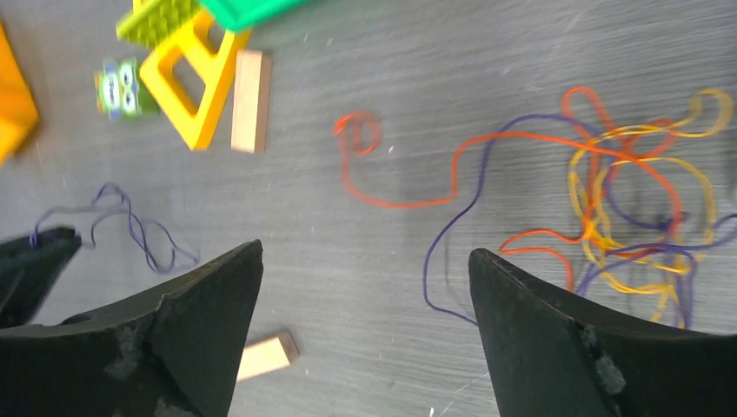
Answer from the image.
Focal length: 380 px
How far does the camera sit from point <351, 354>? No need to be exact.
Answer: 0.30 m
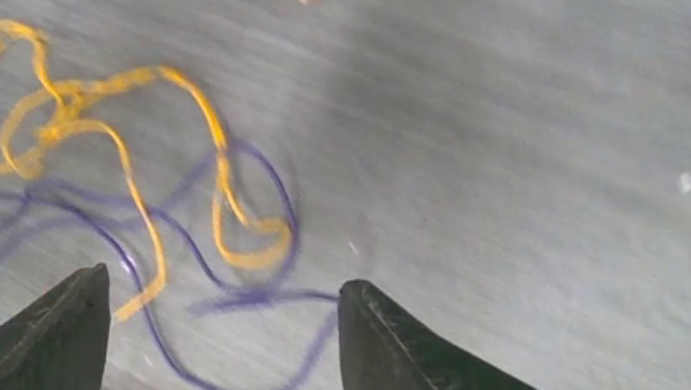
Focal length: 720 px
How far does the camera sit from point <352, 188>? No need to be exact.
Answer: 0.22 m
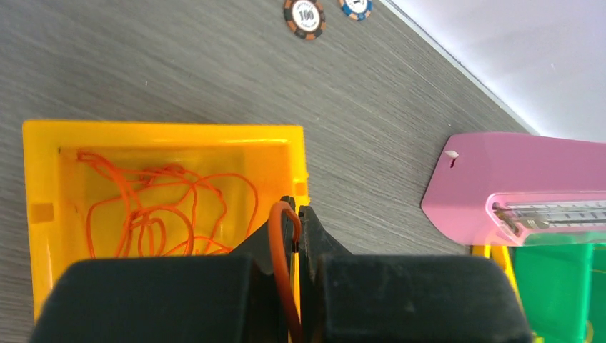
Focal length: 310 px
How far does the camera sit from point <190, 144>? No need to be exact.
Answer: 0.14 m
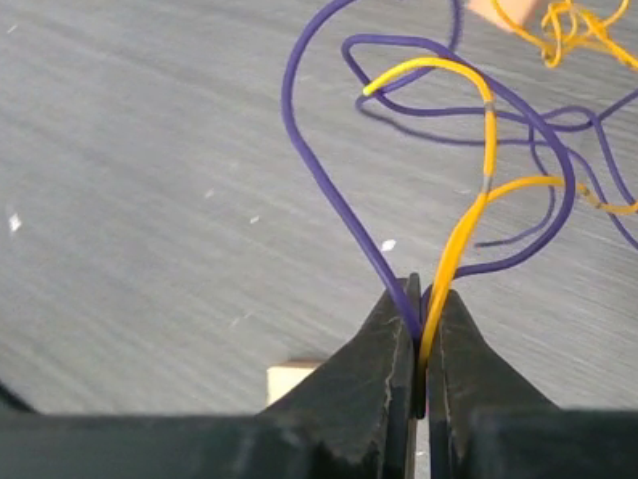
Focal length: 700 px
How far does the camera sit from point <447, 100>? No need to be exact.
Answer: 0.31 m
